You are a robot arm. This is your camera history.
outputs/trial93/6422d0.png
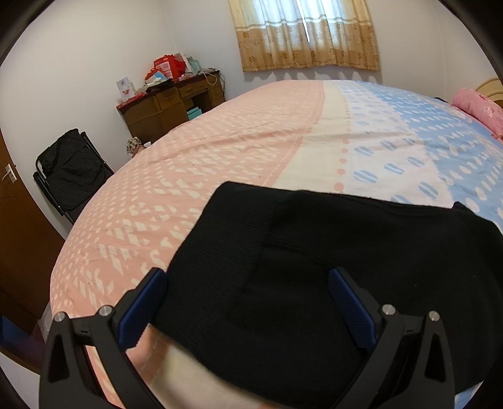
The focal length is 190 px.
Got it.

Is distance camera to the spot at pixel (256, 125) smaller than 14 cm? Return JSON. {"answer": false}
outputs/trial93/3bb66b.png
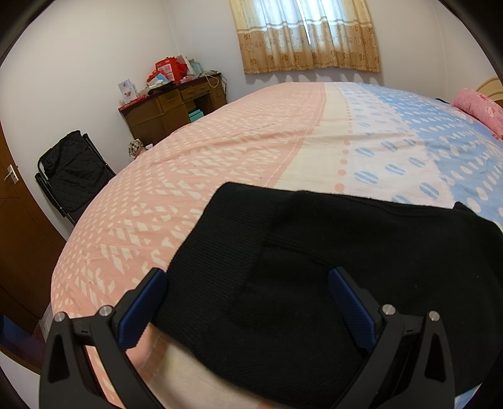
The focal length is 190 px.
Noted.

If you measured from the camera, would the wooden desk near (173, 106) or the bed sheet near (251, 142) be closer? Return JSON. {"answer": "bed sheet"}
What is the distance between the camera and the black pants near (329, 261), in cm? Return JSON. {"answer_cm": 10.4}
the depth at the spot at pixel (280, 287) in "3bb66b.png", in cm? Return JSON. {"answer_cm": 9.7}
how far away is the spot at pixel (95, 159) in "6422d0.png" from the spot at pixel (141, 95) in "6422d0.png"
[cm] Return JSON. {"answer_cm": 66.0}
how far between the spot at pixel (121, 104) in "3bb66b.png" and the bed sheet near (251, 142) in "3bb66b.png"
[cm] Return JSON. {"answer_cm": 190.0}
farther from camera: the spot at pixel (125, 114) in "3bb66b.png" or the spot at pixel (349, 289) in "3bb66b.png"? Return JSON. {"answer": "spot at pixel (125, 114) in \"3bb66b.png\""}
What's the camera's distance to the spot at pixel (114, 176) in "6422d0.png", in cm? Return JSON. {"answer_cm": 33.9}
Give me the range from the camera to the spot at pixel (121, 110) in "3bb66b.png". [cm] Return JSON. {"answer_cm": 135.0}
